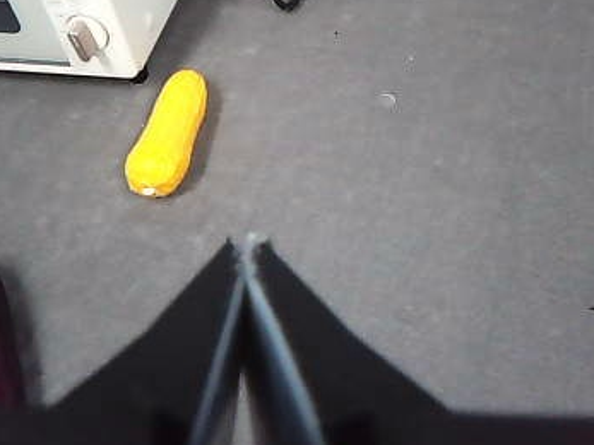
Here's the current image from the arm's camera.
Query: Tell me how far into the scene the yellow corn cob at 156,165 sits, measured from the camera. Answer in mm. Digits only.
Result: 586
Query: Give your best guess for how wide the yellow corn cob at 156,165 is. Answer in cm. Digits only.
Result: 4.0
